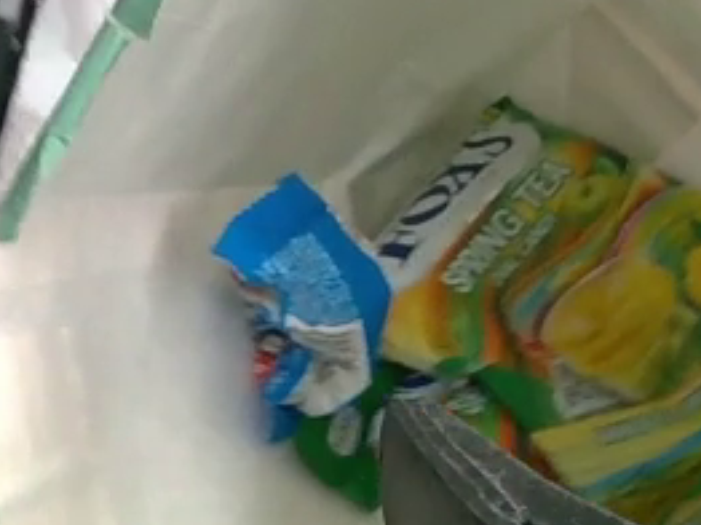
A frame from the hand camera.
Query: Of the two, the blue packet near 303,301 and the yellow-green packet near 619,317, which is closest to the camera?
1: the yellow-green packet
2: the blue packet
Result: 2
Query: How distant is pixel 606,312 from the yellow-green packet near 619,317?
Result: 5 millimetres.
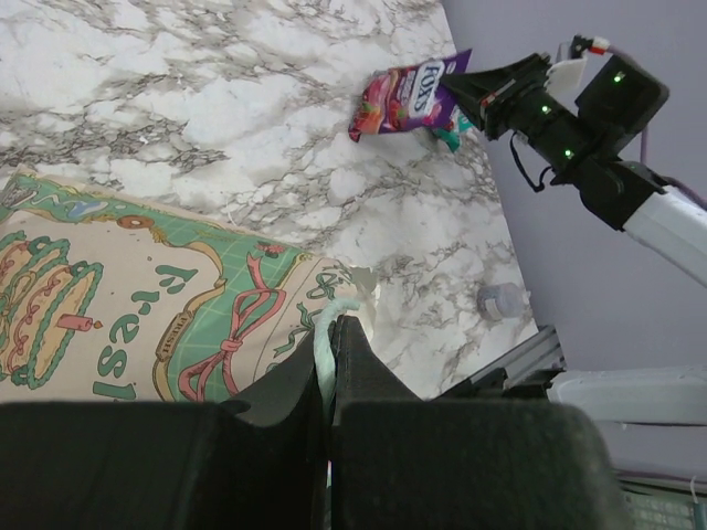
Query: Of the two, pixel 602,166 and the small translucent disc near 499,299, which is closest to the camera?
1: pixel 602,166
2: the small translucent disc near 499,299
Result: 1
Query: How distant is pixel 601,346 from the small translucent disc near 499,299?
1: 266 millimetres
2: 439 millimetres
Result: 1
